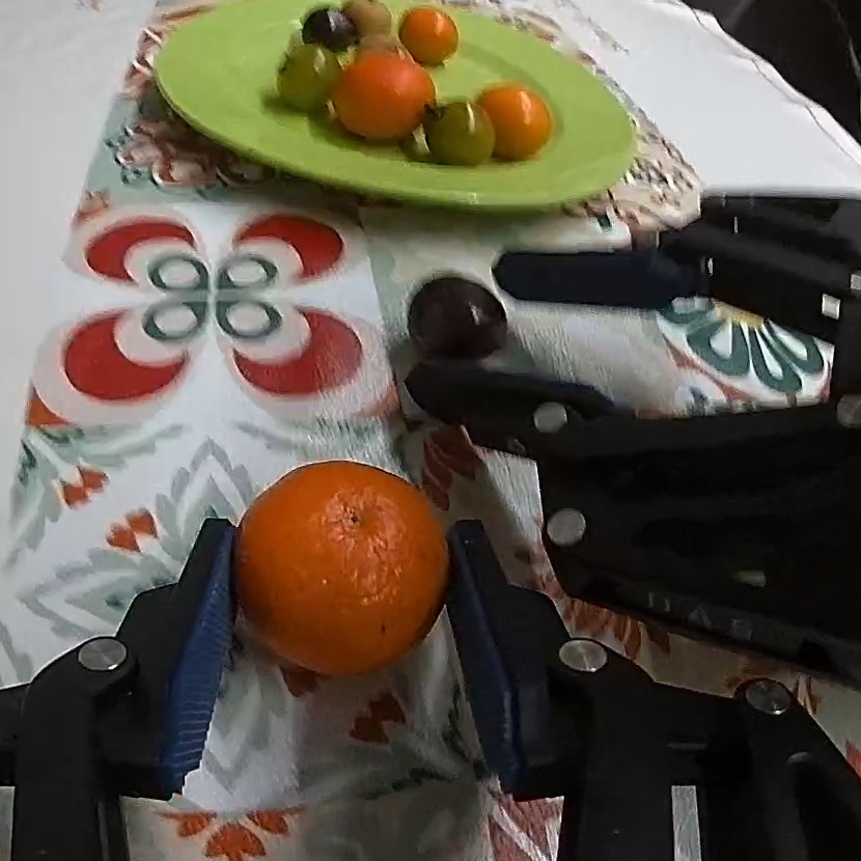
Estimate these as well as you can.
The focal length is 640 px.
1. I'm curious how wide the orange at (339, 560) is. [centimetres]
3.6 cm.
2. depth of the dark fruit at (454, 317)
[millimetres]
164 mm.
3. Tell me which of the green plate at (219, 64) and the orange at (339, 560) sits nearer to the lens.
The orange.
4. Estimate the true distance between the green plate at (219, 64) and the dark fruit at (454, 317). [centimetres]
17.8 cm.
